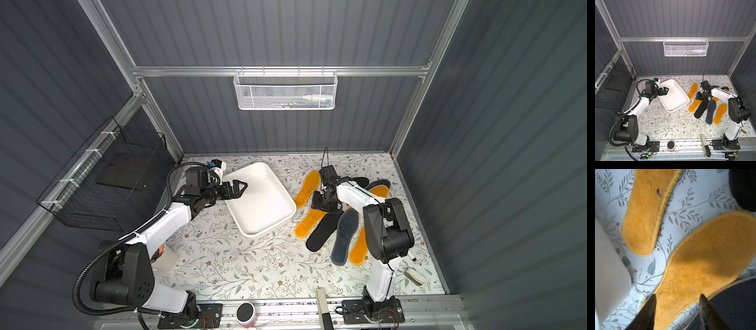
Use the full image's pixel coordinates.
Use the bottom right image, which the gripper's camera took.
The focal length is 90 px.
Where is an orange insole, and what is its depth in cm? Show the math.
Location: (707, 252)
Edges: (681, 240), (717, 290)
Apparent size = √((717 − 681)² + (290 − 240)²) = 62 px
Real size ≈ 7.7 cm
Distance = focal length × real size / apparent size = 90 × 7.7 / 62 = 11.2 cm
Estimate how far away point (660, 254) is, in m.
0.140
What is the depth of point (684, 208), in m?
0.114
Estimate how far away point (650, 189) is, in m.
0.111
